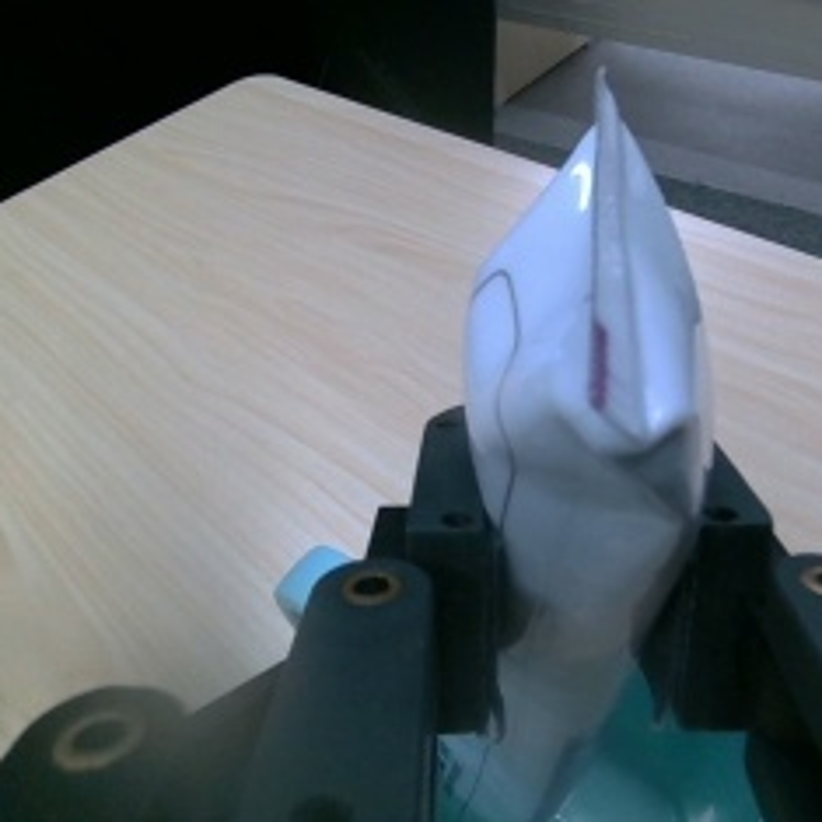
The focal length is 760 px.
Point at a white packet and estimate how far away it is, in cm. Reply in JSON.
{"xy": [585, 341], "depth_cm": 7.0}
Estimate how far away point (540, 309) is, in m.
0.08
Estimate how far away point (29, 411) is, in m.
0.36
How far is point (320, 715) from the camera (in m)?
0.06
